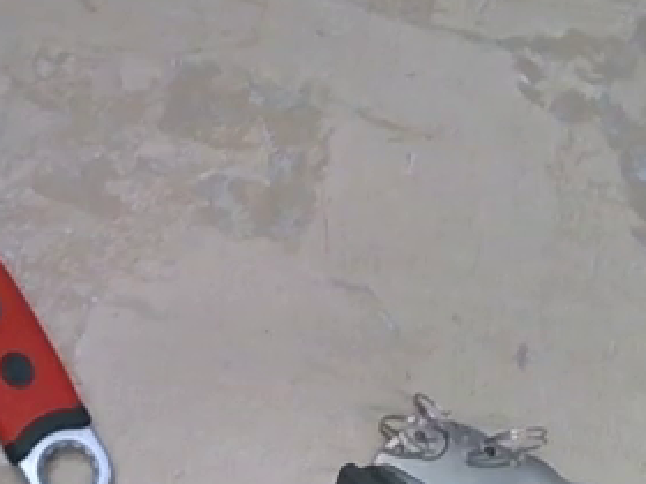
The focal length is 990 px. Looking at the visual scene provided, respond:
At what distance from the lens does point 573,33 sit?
19.19 inches

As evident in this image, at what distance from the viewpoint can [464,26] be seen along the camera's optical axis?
47.8cm

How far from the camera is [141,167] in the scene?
16.20 inches

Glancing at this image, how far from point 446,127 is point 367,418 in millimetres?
137

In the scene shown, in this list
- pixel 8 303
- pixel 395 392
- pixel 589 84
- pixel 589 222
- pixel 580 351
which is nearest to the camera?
pixel 8 303

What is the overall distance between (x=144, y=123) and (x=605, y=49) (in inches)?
8.31

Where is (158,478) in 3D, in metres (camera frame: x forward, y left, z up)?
(0.354, 0.060, -0.086)

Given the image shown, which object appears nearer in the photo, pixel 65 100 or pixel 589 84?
pixel 65 100

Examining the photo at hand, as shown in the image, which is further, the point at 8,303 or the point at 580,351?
the point at 580,351

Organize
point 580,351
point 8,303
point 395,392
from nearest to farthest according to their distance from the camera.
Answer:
1. point 8,303
2. point 395,392
3. point 580,351

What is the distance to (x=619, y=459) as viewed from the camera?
15.64 inches

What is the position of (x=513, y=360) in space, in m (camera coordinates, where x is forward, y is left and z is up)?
(0.407, -0.071, -0.047)

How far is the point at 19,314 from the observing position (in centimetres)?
35.6

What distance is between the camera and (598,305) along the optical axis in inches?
16.77

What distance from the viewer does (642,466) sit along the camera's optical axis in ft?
1.306

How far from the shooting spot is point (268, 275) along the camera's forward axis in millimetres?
401

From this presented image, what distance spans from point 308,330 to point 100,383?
0.084 meters

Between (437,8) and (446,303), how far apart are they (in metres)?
0.147

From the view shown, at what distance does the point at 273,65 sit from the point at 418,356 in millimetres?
143

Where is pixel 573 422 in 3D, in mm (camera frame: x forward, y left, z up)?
(400, -92, -70)

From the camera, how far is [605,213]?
446 millimetres

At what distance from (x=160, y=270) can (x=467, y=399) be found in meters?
0.128

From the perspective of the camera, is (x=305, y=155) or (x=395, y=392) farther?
(x=305, y=155)
